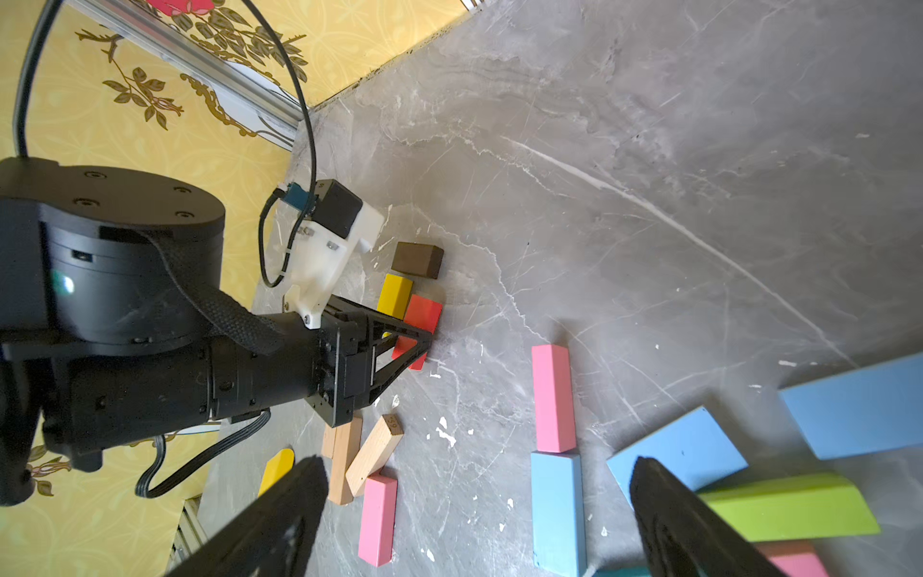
Would the tool's pointing direction hit within 46 mm of the red block at (424, 311)? Return JSON.
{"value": false}

Would the tool's pointing direction hit within 42 mm of the pink block at (555, 431)? Return JSON.
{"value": false}

What forward distance along the gripper's pointing direction separates the fingertips from the red block at (424, 311) (millimeters)? A rough figure will do. Return JSON.
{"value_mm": 201}

If I'm the end effector, what's the offset to the green block at (809, 506) from my fingertips (millimeters)? A rough figure will do. Return JSON. Use signs: + is right and down and forward.
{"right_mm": 135, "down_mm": 43, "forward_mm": 19}

Along the viewing direction, how far away is the light blue block at (559, 533) (millimeters)? A rough figure will do. Return JSON.
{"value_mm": 194}

Point the gripper at the light blue block at (559, 533): going by the camera picture, up or down? Return JSON.
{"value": "down"}

quick check: the light blue block at (559, 533) left or right of the tool tip
Return JSON.
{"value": "right"}

